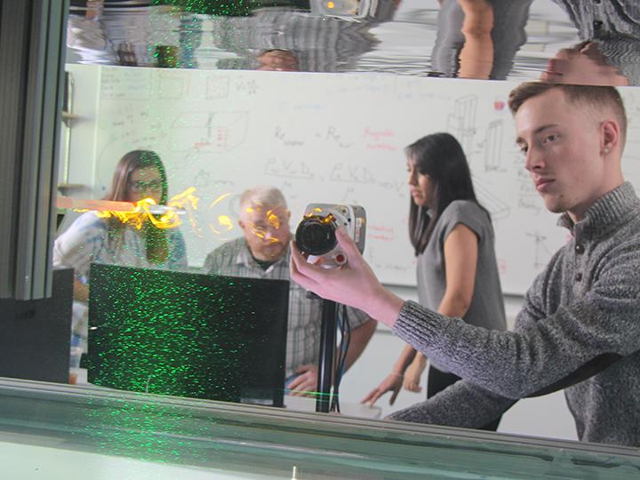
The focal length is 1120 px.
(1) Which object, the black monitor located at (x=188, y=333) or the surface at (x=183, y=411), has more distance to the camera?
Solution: the black monitor located at (x=188, y=333)
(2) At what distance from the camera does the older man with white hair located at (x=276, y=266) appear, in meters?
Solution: 3.492 m
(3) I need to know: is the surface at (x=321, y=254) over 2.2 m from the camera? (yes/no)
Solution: yes
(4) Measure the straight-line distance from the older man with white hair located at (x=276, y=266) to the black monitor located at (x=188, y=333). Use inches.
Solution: 16.7 in
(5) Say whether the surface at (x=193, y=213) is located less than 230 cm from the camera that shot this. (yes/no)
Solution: no
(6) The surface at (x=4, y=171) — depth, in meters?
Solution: 2.203 m
